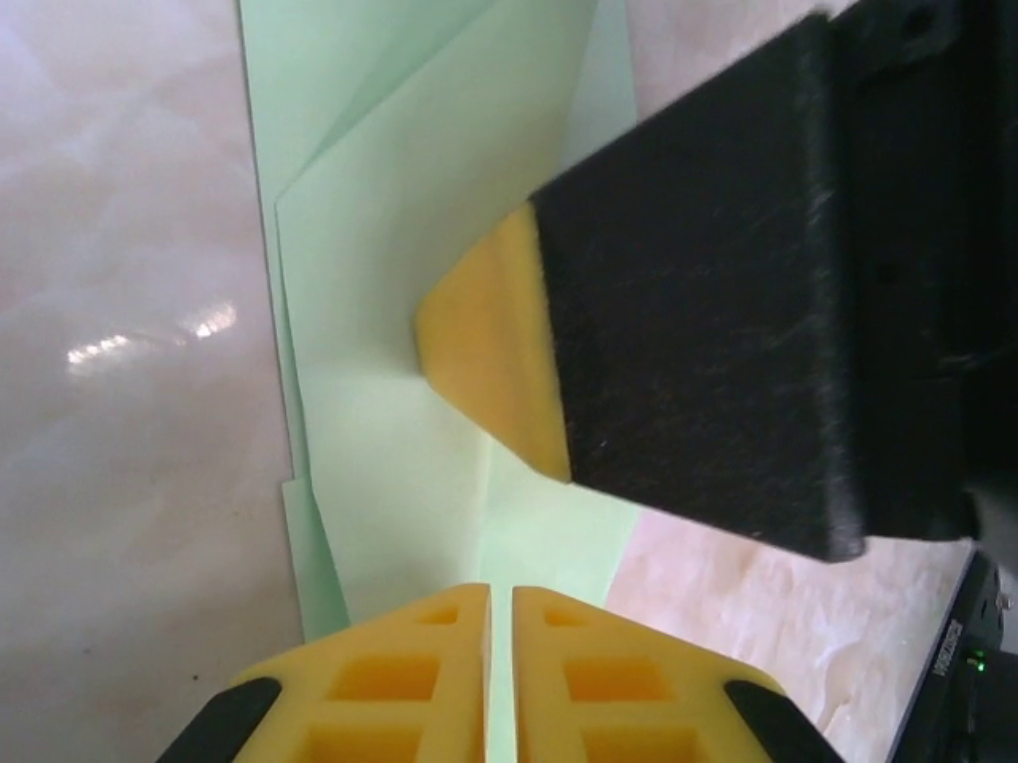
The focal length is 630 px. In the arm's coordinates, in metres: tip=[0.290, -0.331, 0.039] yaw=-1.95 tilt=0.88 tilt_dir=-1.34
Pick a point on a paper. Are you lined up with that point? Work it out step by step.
Paper: pixel (382, 429)
Where the gripper would land if lowered vertically: (411, 580)
Offset right in the picture ≈ -0.006 m
Offset up in the picture ≈ 0.027 m
Picture right, in the arm's axes = (cos(yaw), sin(yaw)) = (cos(-1.95), sin(-1.95)) = (-0.370, -0.929)
Picture up, in the arm's axes = (-sin(yaw), cos(yaw)) = (0.929, -0.370)
Move = offset right * picture right + offset up * picture up = -0.006 * (-0.370, -0.929) + 0.027 * (0.929, -0.370) = (0.027, -0.004) m
Goal = tip + move = (0.290, -0.331) + (0.027, -0.004) = (0.317, -0.335) m
Distance to move = sqrt(0.027^2 + (-0.004)^2) = 0.027 m
Lined up (within 0.02 m)? 0.027 >= 0.02, so no
